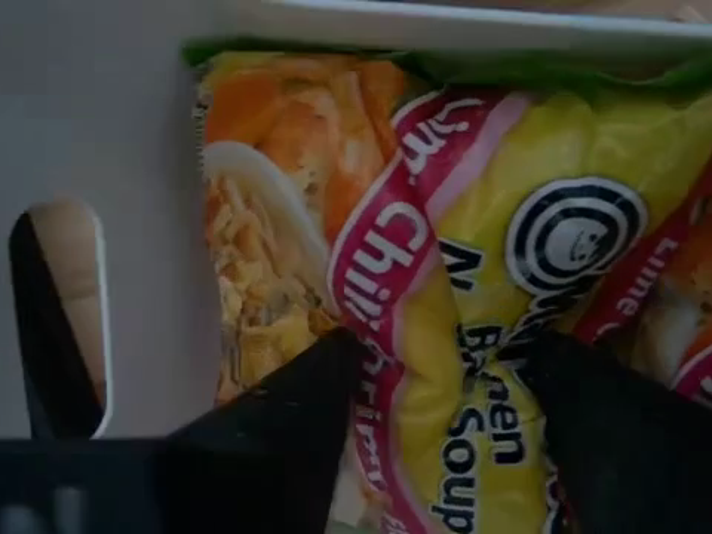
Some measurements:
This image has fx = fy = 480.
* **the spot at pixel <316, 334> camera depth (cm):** 10.6
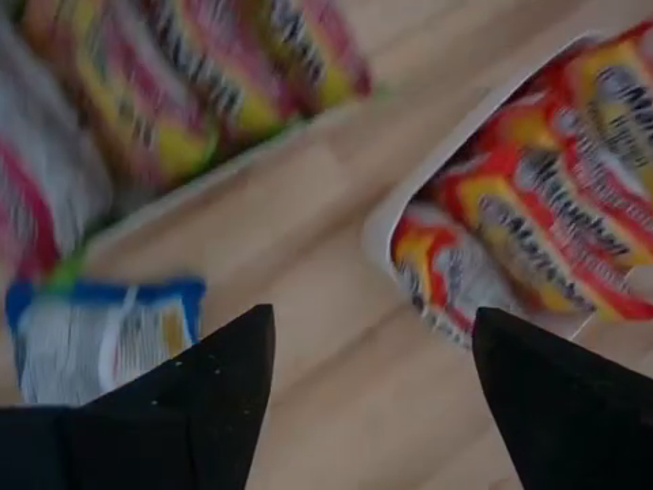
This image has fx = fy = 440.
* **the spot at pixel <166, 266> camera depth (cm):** 29.0
